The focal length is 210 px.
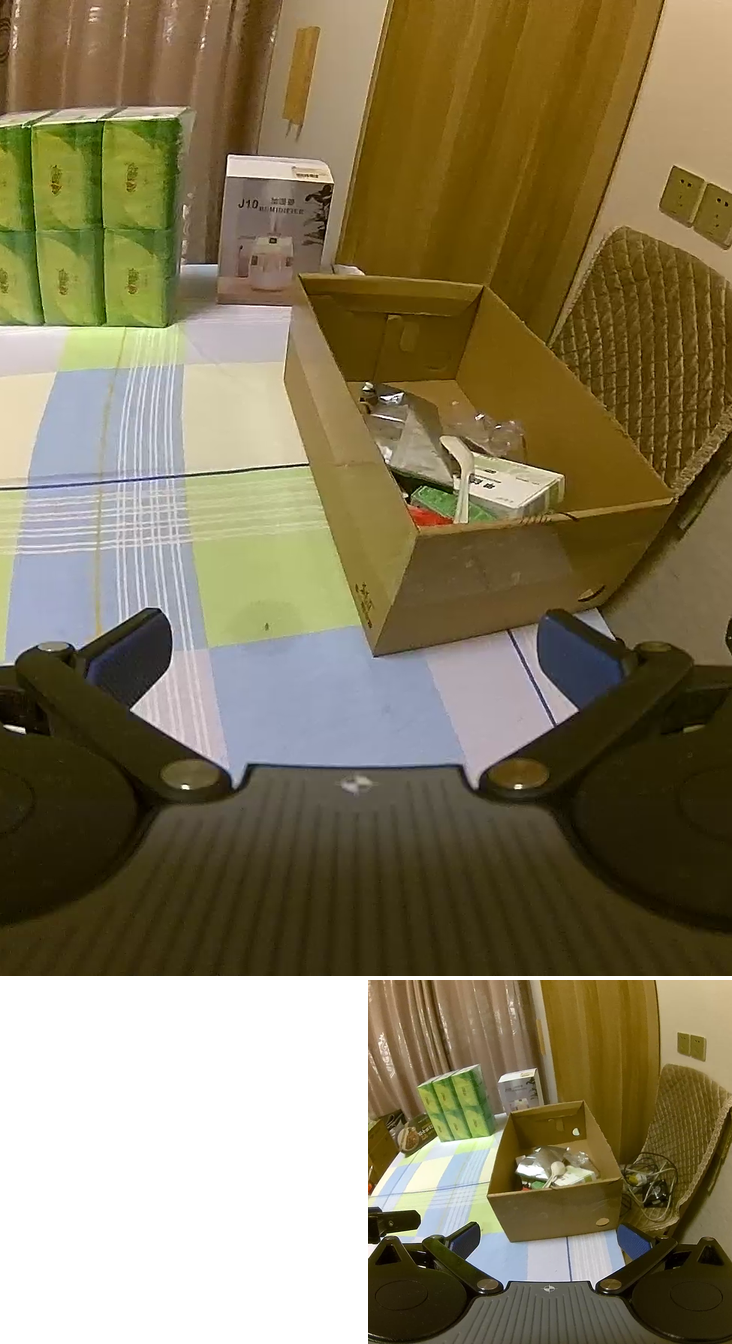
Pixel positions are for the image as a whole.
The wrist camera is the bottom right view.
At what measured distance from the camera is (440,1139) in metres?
0.788

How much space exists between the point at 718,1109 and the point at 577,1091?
0.586 m

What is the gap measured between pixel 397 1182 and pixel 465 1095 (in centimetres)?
40.0

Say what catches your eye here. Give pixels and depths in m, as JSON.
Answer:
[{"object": "filled box", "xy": [555, 1207], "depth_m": 0.325}]

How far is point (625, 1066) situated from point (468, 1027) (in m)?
1.261

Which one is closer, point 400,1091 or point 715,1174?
point 715,1174

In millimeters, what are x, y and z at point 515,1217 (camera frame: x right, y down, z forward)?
(-58, 91, 338)

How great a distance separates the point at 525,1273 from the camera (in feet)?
1.069

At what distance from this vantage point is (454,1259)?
66 mm

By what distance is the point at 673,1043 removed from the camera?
0.662 meters

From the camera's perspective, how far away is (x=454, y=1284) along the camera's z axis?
0.168 feet

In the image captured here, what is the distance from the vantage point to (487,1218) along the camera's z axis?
17.52 inches

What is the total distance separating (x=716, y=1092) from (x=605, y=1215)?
0.515 m

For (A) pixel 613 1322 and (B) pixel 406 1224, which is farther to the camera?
(B) pixel 406 1224

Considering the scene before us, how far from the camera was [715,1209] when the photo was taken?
0.592 m

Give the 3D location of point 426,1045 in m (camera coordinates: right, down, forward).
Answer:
(-0.986, -0.959, 1.295)

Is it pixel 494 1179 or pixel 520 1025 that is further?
pixel 520 1025

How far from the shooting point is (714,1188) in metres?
0.595
